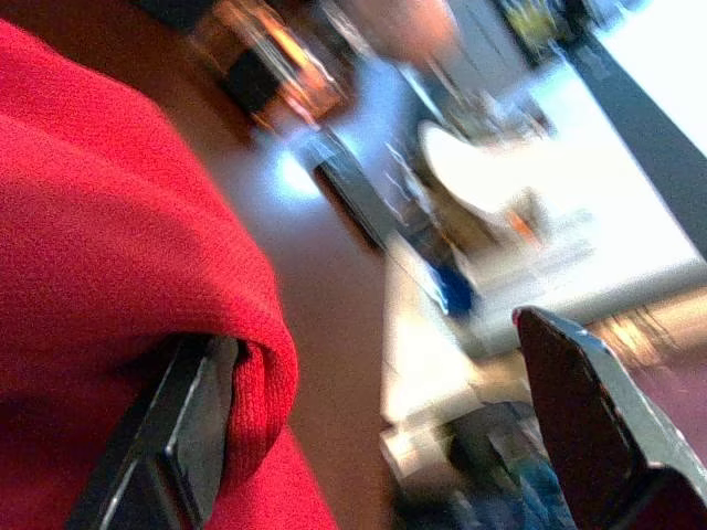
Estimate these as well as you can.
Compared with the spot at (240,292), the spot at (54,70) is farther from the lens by 1 in.
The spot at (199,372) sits 3 in from the camera.
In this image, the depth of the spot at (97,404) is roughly 4 in.
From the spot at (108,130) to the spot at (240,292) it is 2 in.
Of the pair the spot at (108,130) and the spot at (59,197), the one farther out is the spot at (108,130).
